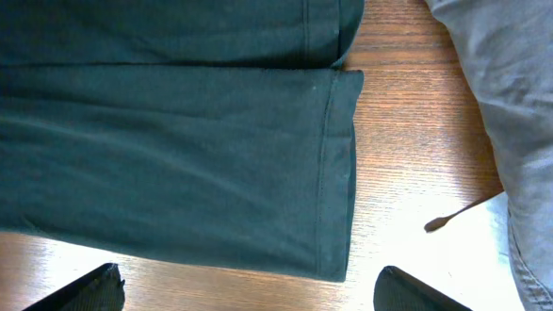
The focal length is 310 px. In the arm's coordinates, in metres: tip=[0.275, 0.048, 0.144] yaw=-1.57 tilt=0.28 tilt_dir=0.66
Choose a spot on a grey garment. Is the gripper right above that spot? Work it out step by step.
Grey garment: pixel (499, 28)
Spot straight below the gripper: (283, 173)
Gap right in the picture: about 0.114 m
Gap up in the picture: about 0.093 m
Picture right, in the arm's axes = (cos(yaw), sin(yaw)) = (cos(-1.57), sin(-1.57)) = (0.001, -1.000)
Picture up, in the arm's axes = (-sin(yaw), cos(yaw)) = (1.000, 0.001)
Move = gap right * picture right + gap up * picture up = 0.114 * (0.001, -1.000) + 0.093 * (1.000, 0.001) = (0.093, -0.114) m
New position = tip + move = (0.275, 0.048) + (0.093, -0.114) = (0.368, -0.066) m
Distance to move = sqrt(0.093^2 + (-0.114)^2) = 0.147 m
Lined up (within 0.02 m)? 0.147 >= 0.02, so no
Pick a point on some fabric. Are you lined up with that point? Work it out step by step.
Fabric: pixel (137, 151)
Spot straight below the gripper: (283, 173)
Gap right in the picture: about -0.126 m
Gap up in the picture: about 0.013 m
Picture right, in the arm's axes = (cos(yaw), sin(yaw)) = (cos(-1.57), sin(-1.57)) = (0.001, -1.000)
Picture up, in the arm's axes = (-sin(yaw), cos(yaw)) = (1.000, 0.001)
Move = gap right * picture right + gap up * picture up = -0.126 * (0.001, -1.000) + 0.013 * (1.000, 0.001) = (0.013, 0.126) m
New position = tip + move = (0.275, 0.048) + (0.013, 0.126) = (0.288, 0.174) m
Distance to move = sqrt(0.013^2 + 0.126^2) = 0.127 m
Lined up (within 0.02 m)? 0.127 >= 0.02, so no
